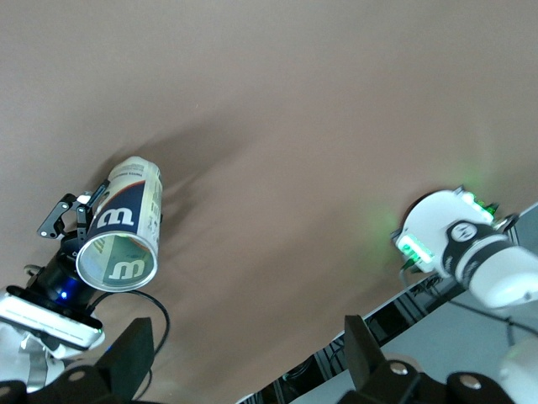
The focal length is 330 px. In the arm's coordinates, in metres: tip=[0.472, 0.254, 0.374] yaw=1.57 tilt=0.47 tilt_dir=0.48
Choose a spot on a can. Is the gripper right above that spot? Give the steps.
Can: at (123, 231)
Spot straight below the gripper: (202, 119)
Offset right in the image ≈ -0.096 m
Offset up in the image ≈ -0.052 m
Image right, in the arm's axes = (cos(yaw), sin(yaw)) = (cos(1.57), sin(1.57)) = (0.001, 1.000)
Image up, in the arm's axes = (-sin(yaw), cos(yaw)) = (-1.000, 0.001)
Move = offset right × image right + offset up × image up = -0.096 × (0.001, 1.000) + (-0.052) × (-1.000, 0.001) = (0.052, -0.096) m
New position = tip + move = (0.472, 0.254) + (0.052, -0.096) = (0.524, 0.158) m
Length of the move = √(0.052² + (-0.096)²) = 0.109 m
Lined up (within 0.02 m)? 0.109 ≥ 0.02, so no
